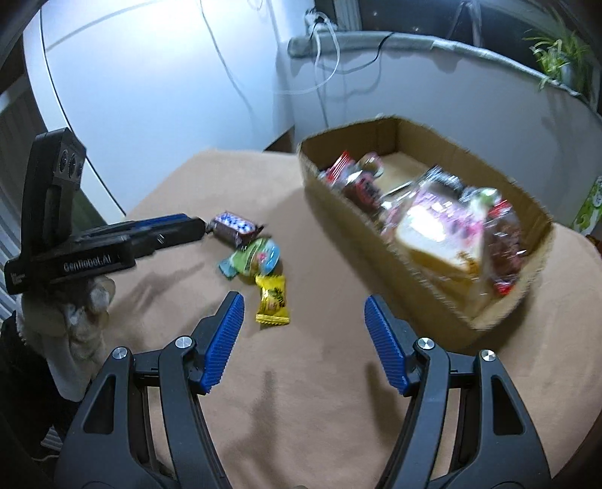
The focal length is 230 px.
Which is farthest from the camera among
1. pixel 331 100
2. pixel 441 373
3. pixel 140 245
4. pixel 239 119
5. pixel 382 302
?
pixel 331 100

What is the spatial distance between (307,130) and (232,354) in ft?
2.502

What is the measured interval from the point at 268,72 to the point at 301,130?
25.8cm

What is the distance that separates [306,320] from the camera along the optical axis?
18.3 cm

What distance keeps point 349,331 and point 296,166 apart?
0.811 feet

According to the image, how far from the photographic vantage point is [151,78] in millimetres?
295

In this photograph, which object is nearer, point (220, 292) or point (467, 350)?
point (467, 350)

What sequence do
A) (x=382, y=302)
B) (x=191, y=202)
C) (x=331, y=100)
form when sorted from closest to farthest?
(x=382, y=302) < (x=191, y=202) < (x=331, y=100)

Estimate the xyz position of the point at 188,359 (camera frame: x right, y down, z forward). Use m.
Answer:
(-0.039, 0.042, 0.065)

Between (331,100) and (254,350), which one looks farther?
(331,100)

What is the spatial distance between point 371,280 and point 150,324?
9.00 inches

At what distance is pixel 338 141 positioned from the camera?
0.903 feet

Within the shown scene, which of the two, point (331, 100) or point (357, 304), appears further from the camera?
point (331, 100)

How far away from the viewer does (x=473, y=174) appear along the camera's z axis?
206mm

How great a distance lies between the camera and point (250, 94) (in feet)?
1.777

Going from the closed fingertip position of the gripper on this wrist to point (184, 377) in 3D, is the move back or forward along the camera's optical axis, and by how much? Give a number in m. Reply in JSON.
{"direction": "back", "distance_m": 0.074}

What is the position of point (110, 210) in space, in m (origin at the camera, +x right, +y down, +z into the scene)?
(-0.353, -0.048, 0.314)

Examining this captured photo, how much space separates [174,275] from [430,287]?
9.82 inches

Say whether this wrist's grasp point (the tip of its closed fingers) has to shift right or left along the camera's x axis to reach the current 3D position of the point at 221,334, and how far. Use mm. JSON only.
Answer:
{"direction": "left", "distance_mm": 33}

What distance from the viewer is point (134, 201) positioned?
364 mm

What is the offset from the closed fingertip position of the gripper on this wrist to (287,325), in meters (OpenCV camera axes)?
(-0.014, 0.036, 0.053)

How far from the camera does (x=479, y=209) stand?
0.578 ft

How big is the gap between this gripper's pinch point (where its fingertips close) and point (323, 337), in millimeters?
61

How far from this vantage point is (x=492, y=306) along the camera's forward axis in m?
0.130

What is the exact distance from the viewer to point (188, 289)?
218 mm

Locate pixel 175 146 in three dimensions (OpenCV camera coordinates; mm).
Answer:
(-269, -192, 412)

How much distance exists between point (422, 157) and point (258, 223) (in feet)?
0.767
